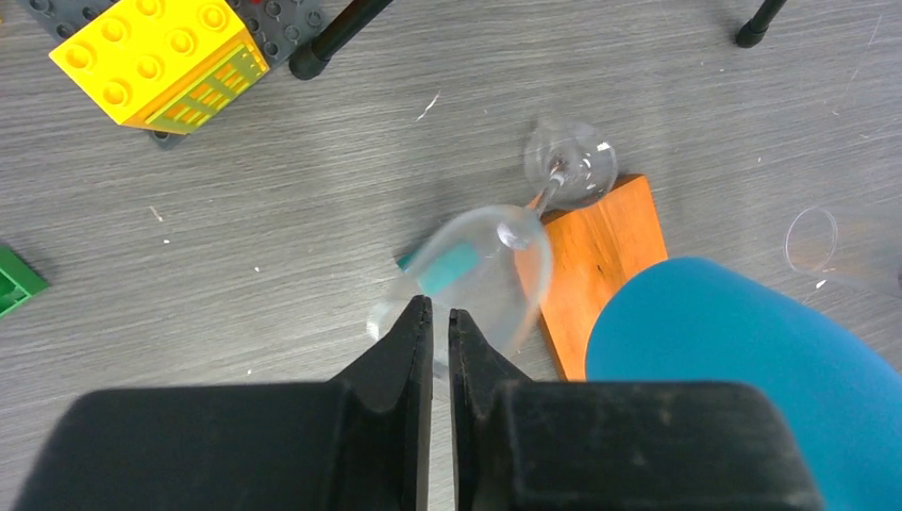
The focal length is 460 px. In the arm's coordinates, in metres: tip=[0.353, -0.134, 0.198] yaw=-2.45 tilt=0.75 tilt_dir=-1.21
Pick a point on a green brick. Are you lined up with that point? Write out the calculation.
Green brick: at (23, 284)
Spot straight below the gripper: (367, 240)
Gap right in the picture ≈ -0.194 m
Gap up in the picture ≈ -0.015 m
Picture right, in the arm's axes = (cos(yaw), sin(yaw)) = (cos(-2.45), sin(-2.45)) = (-0.770, -0.638)
Picture up, in the arm's axes = (-sin(yaw), cos(yaw)) = (0.638, -0.770)
Move = gap right · picture right + gap up · picture up = -0.194 · (-0.770, -0.638) + (-0.015) · (0.638, -0.770) = (0.140, 0.135) m
Target = tip + move = (0.353, -0.134) + (0.140, 0.135) = (0.493, 0.001) m
Length of the move = √(0.140² + 0.135²) = 0.194 m
Lined up (within 0.02 m)? 0.194 ≥ 0.02, so no
